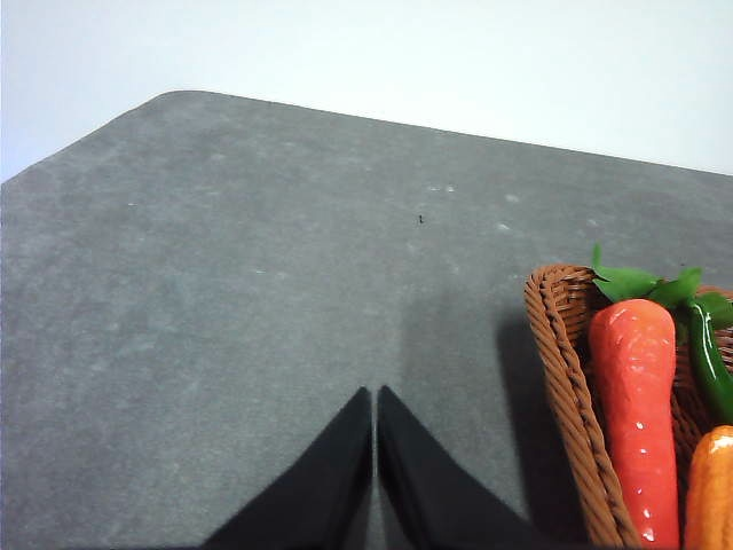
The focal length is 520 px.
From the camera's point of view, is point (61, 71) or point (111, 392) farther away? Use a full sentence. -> Of point (111, 392) and point (61, 71), the camera is farther from point (61, 71).
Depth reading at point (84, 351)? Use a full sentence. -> The picture puts point (84, 351) at a depth of 0.289 metres.
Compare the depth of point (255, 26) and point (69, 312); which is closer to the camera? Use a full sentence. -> Measured from the camera, the closer of point (255, 26) and point (69, 312) is point (69, 312).
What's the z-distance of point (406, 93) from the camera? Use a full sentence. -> Point (406, 93) sits 0.709 metres from the camera.
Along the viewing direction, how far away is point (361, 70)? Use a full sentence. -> The picture puts point (361, 70) at a depth of 0.697 metres.
